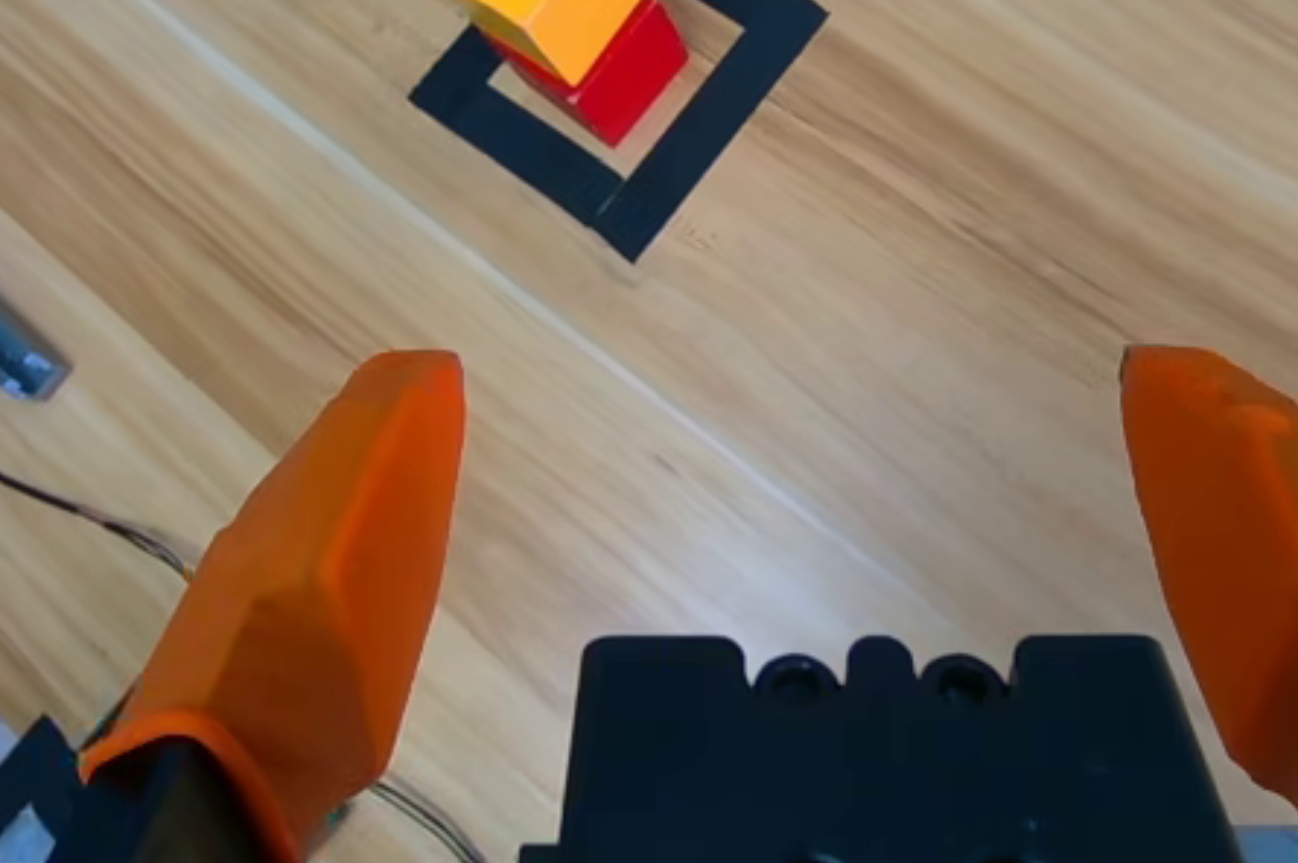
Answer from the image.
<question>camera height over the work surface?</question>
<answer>336 millimeters</answer>
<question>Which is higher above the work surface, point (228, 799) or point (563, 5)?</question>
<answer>point (228, 799)</answer>
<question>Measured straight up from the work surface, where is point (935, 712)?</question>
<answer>254 millimeters</answer>
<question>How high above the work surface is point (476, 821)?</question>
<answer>0 millimeters</answer>
